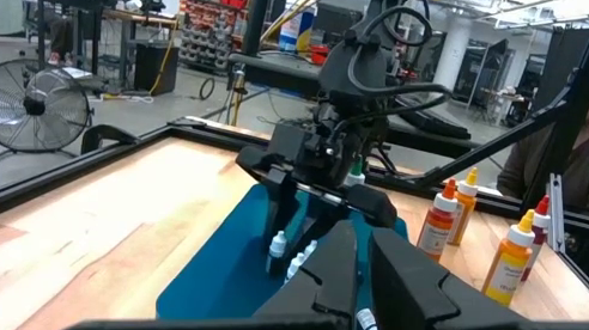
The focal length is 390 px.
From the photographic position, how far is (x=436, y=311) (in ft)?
0.190

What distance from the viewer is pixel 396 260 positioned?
0.078m

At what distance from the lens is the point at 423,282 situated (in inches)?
2.67

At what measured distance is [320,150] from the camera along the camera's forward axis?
38.4cm

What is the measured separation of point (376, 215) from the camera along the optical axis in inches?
14.59

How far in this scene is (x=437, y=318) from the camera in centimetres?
5.6

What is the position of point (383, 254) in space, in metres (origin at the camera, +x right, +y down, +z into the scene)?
(0.019, 0.019, 0.082)

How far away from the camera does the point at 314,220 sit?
0.401 m

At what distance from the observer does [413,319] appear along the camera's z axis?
0.207ft

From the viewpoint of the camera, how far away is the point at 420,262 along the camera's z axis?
0.249 ft
